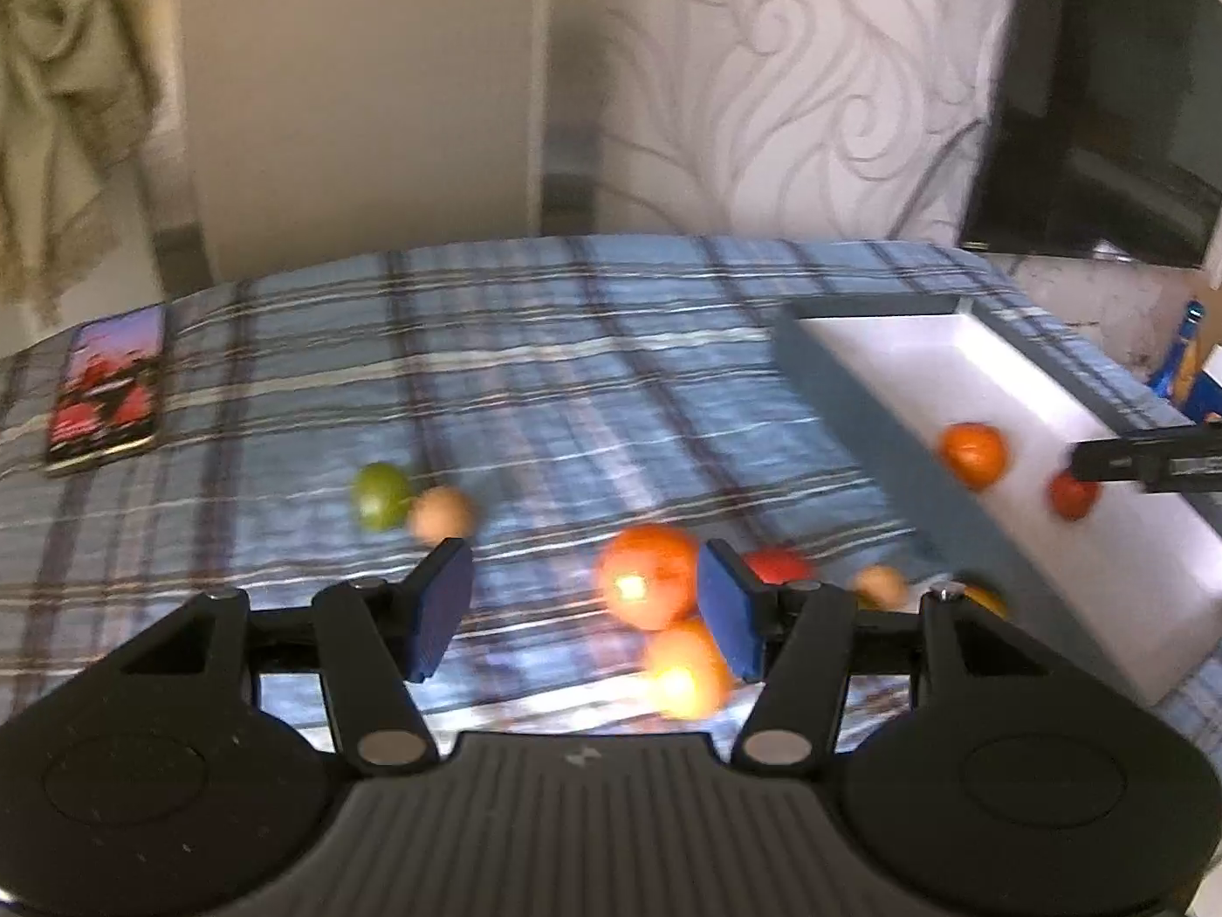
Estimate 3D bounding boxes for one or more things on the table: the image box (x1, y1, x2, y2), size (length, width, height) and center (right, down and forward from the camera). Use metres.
- brown egg: [407, 486, 477, 546]; [0.026, 0.016, 0.020]; [-0.067, 0.026, 0.255] m
- green lime: [352, 462, 412, 531]; [0.023, 0.018, 0.021]; [-0.093, 0.020, 0.258] m

